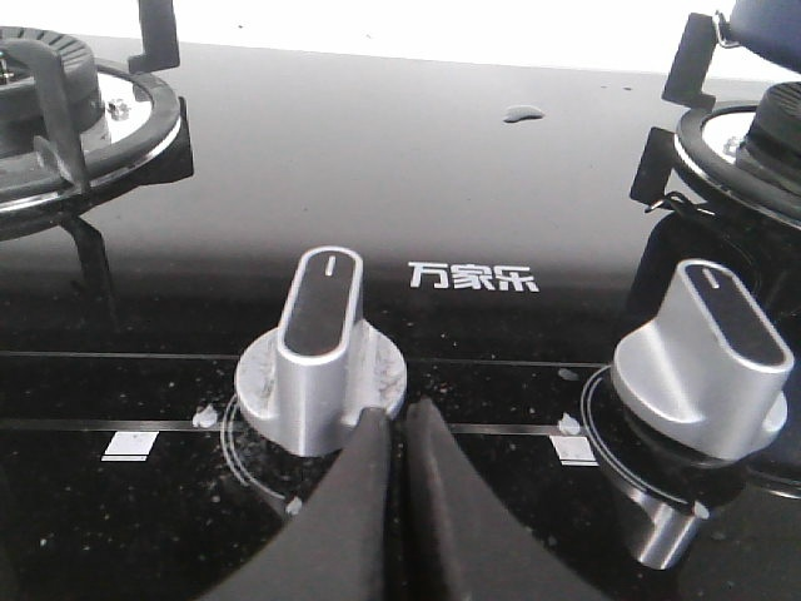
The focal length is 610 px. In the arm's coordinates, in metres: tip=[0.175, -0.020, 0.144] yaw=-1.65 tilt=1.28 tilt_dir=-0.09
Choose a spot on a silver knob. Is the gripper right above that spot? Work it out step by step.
Silver knob: pixel (319, 351)
Going straight down, the gripper lands at: (387, 564)
Gap right in the picture ~ -0.017 m
Gap up in the picture ~ 0.027 m
Picture right, in the arm's axes = (cos(yaw), sin(yaw)) = (cos(-1.65), sin(-1.65)) = (-0.079, -0.997)
Picture up, in the arm's axes = (-sin(yaw), cos(yaw)) = (0.997, -0.079)
Move = gap right * picture right + gap up * picture up = -0.017 * (-0.079, -0.997) + 0.027 * (0.997, -0.079) = (0.028, 0.015) m
New position = tip + move = (0.175, -0.020) + (0.028, 0.015) = (0.203, -0.005) m
Distance to move = sqrt(0.028**2 + 0.015**2) = 0.032 m
Lined up (within 0.02 m)? 0.032 >= 0.02, so no
